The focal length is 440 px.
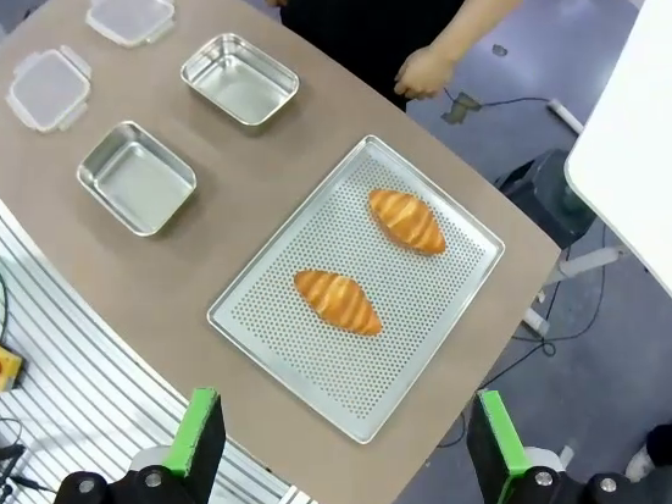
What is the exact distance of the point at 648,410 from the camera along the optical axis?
5.346 ft

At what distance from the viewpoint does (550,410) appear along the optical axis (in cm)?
156.9

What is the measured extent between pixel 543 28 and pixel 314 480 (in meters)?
2.50

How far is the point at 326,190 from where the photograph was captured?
27.88 inches

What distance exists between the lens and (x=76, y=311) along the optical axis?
73.5cm

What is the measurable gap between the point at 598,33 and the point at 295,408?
2.80 meters

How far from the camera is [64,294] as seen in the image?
738mm

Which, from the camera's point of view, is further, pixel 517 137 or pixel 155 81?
pixel 517 137

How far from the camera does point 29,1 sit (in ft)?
5.58

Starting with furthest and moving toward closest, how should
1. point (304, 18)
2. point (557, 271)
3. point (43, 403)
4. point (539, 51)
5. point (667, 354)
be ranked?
point (539, 51)
point (667, 354)
point (557, 271)
point (304, 18)
point (43, 403)

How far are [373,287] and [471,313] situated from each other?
0.551 ft

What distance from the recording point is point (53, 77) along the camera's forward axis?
0.70 meters

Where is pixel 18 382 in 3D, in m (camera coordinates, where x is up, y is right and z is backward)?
(-0.247, -0.627, -0.685)

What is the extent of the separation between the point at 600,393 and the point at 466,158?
1191mm

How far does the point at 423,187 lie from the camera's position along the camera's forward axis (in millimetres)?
734

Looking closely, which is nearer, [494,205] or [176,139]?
[176,139]

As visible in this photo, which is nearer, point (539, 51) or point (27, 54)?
point (27, 54)

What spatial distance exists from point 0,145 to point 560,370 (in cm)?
195.9

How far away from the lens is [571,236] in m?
1.32

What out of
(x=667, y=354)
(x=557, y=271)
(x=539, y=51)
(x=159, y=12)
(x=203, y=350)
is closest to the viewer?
(x=203, y=350)

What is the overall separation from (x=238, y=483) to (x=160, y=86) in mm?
725

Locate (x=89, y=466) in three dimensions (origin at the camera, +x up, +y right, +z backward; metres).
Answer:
(-0.396, -0.467, -0.671)

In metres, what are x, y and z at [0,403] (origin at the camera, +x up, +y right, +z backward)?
(-0.292, -0.677, -0.666)
